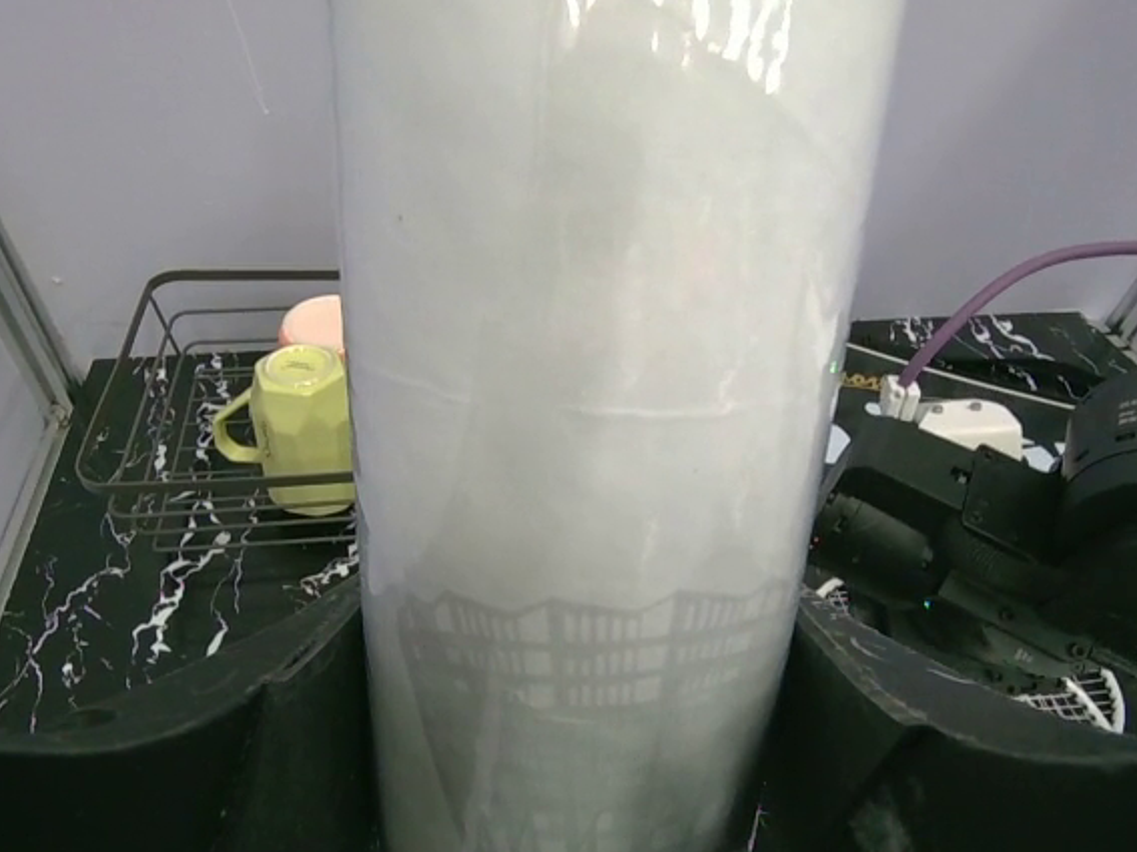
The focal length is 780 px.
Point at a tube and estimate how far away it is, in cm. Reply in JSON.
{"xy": [606, 187], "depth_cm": 7.2}
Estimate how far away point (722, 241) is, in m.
0.076
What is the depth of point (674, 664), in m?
0.093
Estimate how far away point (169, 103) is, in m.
0.588
